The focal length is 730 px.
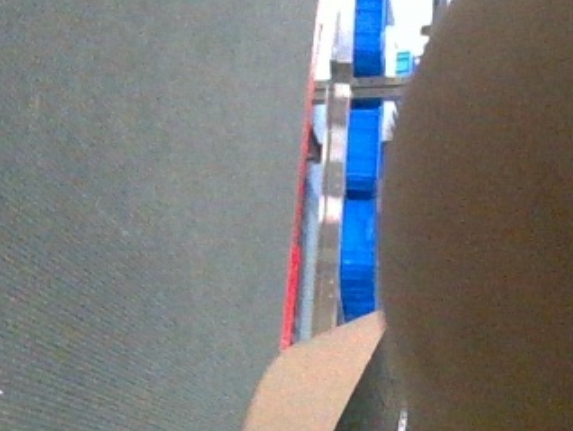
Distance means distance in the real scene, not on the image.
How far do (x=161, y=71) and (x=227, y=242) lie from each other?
5.36 inches

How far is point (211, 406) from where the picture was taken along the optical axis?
44.8cm

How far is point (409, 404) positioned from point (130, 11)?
0.310m

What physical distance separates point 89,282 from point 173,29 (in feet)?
0.491

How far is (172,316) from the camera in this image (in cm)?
39.0

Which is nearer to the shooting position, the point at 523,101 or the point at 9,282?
the point at 523,101

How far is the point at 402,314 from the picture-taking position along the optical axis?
0.065 metres

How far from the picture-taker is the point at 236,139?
1.610 feet

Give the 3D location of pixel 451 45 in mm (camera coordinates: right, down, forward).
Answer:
(15, -15, 62)

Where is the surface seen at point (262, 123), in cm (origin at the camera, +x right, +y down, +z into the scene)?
(-1.7, -6.9, 54.5)

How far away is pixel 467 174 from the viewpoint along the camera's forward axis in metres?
0.058

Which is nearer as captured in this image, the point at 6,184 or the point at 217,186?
the point at 6,184

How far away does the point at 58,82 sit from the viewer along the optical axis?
289mm

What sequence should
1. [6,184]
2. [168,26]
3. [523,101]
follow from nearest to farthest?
[523,101]
[6,184]
[168,26]

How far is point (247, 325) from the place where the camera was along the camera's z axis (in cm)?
51.3

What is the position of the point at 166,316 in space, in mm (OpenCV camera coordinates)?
(-60, 51, 386)

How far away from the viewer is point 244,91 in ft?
1.651

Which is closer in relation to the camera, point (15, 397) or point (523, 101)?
point (523, 101)

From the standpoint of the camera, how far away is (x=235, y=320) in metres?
0.487

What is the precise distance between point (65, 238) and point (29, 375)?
0.053 m

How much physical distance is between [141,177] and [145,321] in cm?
6.9

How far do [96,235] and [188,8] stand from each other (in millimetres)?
158

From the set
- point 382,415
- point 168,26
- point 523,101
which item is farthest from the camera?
point 168,26
